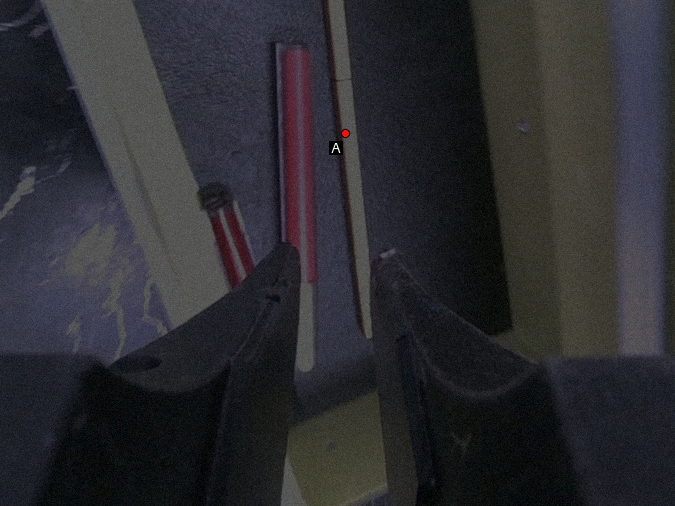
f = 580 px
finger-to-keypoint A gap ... 8.8 centimeters
